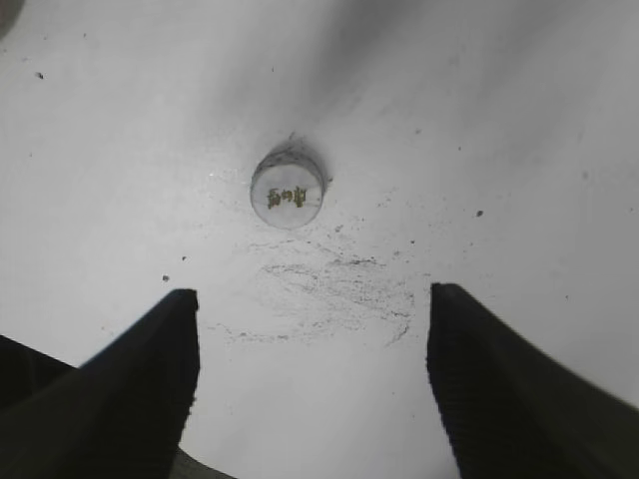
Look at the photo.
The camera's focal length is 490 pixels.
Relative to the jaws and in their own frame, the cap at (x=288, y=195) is 10 mm to the left, 3 mm up and 79 mm forward.
